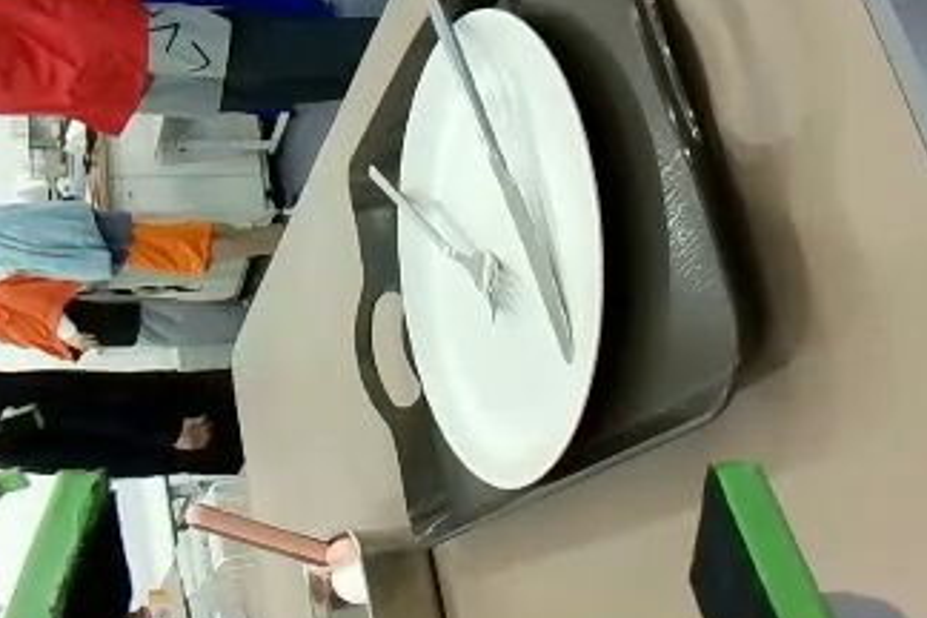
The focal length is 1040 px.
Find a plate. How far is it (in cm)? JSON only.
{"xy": [502, 244], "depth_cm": 56.9}
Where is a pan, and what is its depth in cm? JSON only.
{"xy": [376, 613], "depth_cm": 67.5}
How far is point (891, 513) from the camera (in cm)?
31.7
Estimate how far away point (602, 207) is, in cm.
48.0
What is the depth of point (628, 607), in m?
0.475
